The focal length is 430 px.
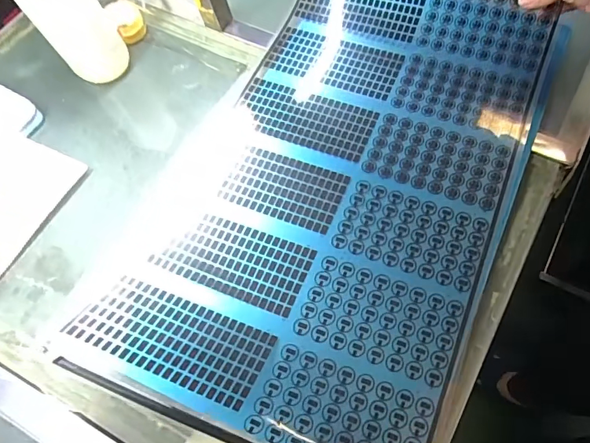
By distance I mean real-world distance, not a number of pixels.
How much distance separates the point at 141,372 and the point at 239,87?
1.243 ft

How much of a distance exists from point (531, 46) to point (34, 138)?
0.642m

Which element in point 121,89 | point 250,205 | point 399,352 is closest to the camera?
point 399,352

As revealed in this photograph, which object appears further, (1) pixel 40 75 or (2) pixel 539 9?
(1) pixel 40 75

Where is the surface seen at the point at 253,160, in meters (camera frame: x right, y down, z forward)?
(-0.044, -0.072, 0.536)

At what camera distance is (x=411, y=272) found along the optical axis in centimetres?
43.5

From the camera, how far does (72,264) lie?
0.513 meters

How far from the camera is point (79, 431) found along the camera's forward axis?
42.3 centimetres

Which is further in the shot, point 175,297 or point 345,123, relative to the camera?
point 345,123

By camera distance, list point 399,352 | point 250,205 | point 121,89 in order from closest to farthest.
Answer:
point 399,352 < point 250,205 < point 121,89

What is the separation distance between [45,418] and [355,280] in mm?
321

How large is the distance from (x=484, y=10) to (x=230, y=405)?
0.562 meters

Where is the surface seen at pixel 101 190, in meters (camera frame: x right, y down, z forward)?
(-0.224, -0.035, 0.555)

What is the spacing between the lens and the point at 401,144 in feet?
1.670

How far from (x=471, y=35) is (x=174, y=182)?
1.389ft

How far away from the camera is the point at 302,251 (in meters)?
0.467

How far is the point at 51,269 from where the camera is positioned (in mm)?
516

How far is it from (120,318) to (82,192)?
0.194 m

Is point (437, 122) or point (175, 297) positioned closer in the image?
point (175, 297)

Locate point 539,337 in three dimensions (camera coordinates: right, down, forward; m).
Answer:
(0.727, 0.343, 1.153)

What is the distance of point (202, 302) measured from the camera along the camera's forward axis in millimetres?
453

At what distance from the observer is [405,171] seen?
49.2 centimetres

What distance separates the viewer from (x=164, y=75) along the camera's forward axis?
0.647 meters
